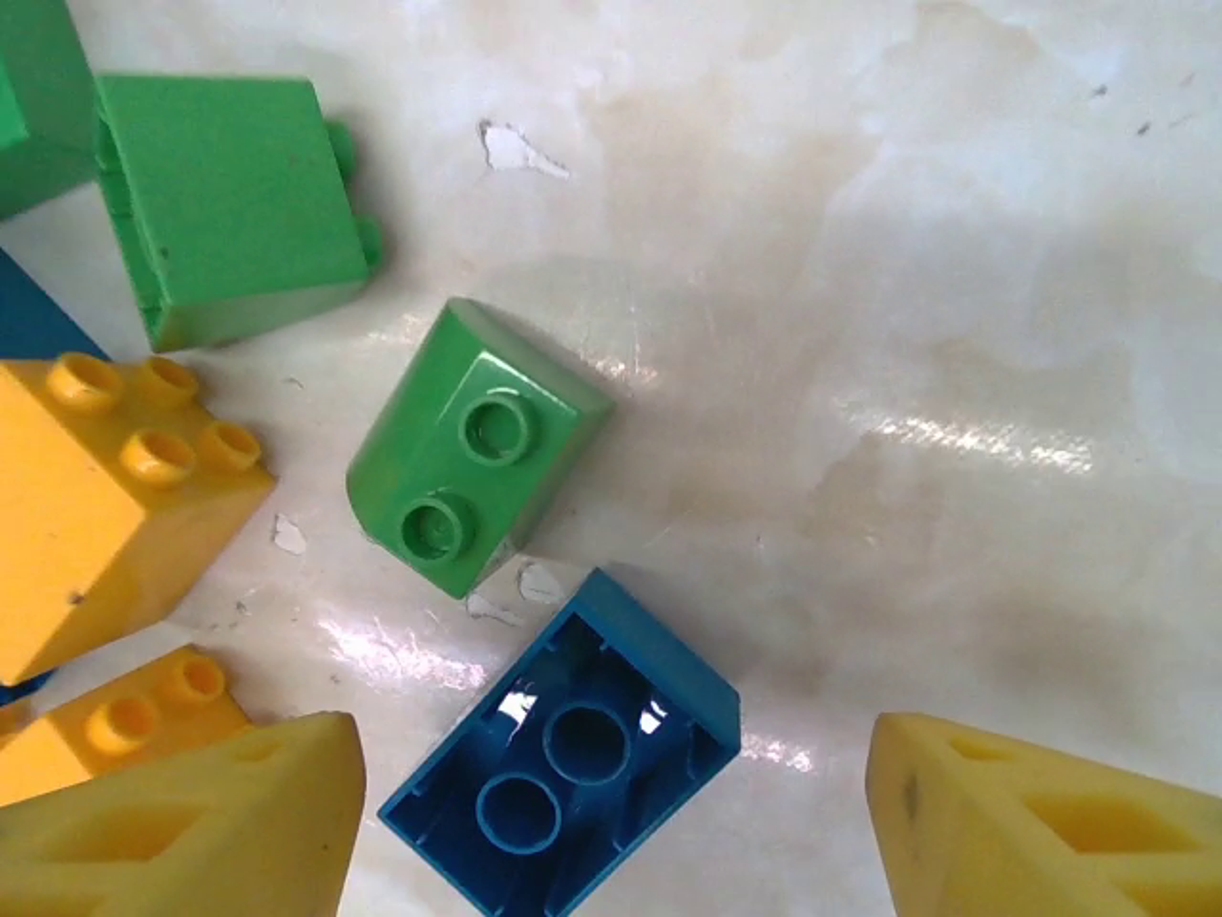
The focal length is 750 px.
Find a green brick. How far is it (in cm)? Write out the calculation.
Location: (243, 243)
Edge pixels: (202, 79), (273, 327)
Apparent size = √((273 − 202)² + (327 − 79)²) = 258 px
Physical size ≈ 3.7 cm
Depth = focal length × physical size / apparent size = 750 × 3.7 / 258 = 10.8 cm
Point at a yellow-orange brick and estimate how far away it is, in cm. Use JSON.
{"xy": [128, 486], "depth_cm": 10.7}
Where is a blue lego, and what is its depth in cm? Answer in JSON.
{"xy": [608, 725], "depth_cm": 11.7}
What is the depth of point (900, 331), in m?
0.116
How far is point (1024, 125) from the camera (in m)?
0.110
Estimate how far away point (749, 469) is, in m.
0.122
